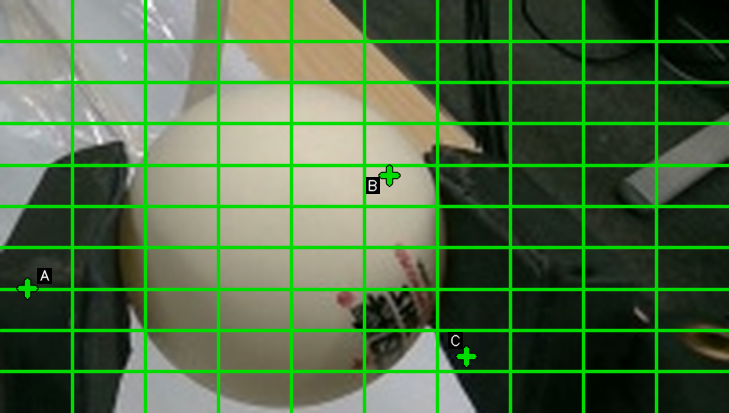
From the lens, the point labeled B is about 8.7 cm away.
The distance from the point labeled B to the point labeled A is 4.0 cm.
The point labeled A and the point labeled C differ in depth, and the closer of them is the point labeled A.
